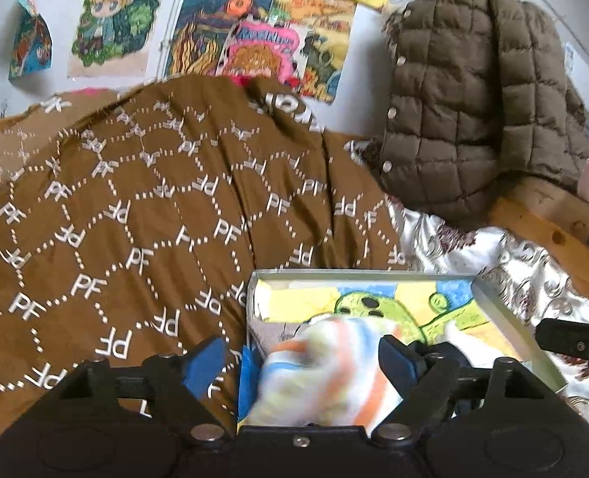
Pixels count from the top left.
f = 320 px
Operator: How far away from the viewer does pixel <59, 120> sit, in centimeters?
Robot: 55.4 cm
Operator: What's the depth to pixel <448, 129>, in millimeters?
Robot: 628 mm
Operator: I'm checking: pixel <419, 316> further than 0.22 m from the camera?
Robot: yes
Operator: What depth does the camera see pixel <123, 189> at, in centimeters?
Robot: 35.7 cm
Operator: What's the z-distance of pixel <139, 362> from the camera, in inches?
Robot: 9.4 in
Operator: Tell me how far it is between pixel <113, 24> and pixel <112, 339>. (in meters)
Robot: 0.926 m
